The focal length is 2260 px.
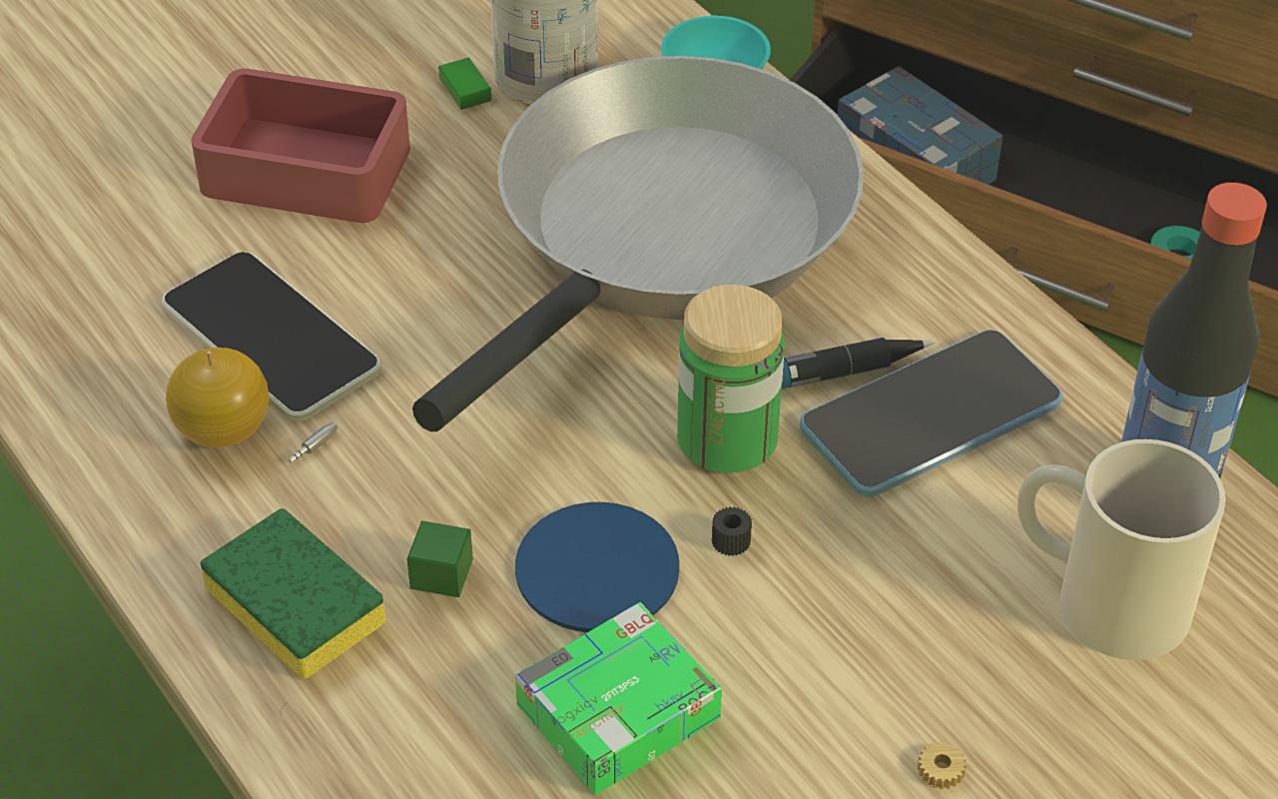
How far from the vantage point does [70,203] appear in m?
1.526

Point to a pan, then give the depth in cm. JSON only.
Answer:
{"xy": [662, 197], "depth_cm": 152.7}

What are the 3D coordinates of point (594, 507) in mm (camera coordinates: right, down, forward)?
(-26, 64, 1334)

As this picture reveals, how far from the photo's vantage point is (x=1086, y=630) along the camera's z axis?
49.71 inches

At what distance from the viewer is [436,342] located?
143.5cm

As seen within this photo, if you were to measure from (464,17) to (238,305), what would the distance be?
34.1cm

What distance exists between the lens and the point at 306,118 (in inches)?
61.87

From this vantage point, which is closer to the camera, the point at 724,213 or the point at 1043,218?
the point at 724,213

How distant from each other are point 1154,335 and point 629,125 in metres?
0.466

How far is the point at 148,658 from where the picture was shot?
4.165 ft

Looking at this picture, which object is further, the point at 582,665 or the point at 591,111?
the point at 591,111

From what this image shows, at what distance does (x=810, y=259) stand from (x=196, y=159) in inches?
16.47

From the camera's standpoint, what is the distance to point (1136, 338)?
7.601ft

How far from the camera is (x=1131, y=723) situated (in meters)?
1.233

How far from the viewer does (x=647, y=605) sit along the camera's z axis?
4.209 ft

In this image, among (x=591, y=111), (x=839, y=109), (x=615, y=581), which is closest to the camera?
(x=615, y=581)

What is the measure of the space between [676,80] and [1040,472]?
1.500ft

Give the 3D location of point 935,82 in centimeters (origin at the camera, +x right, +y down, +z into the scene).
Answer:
(33.5, -35.8, 255.9)
